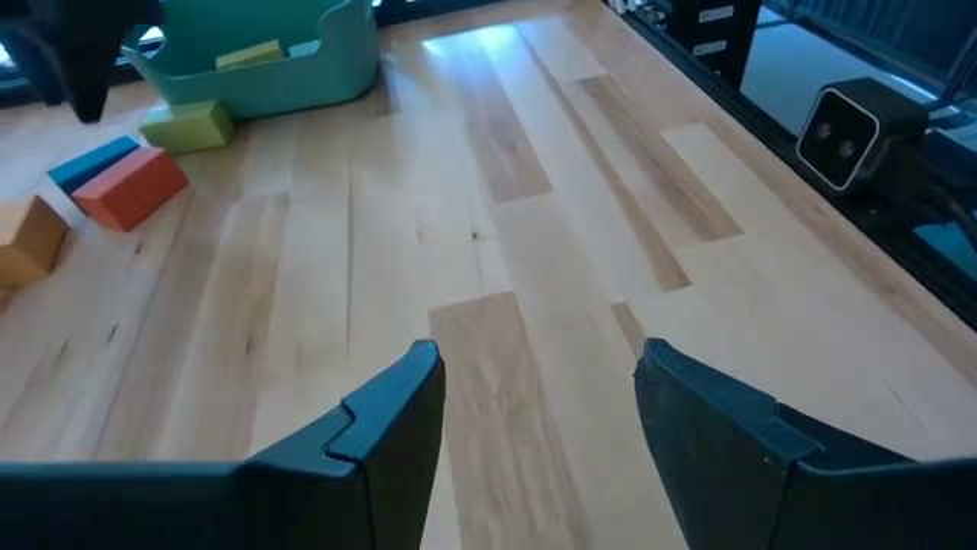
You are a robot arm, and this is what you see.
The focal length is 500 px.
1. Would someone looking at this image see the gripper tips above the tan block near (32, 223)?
no
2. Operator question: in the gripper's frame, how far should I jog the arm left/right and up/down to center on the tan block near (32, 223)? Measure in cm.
left 32.2 cm, then down 2.2 cm
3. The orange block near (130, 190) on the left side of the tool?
yes
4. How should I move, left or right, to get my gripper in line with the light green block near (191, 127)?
left
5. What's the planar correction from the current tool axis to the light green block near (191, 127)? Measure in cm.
left 26.0 cm, then up 3.5 cm
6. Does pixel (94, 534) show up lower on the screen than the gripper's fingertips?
yes
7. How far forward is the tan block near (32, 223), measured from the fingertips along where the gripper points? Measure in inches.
8.9 in
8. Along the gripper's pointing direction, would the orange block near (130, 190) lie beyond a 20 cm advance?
yes
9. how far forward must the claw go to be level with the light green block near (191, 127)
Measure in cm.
32.6 cm
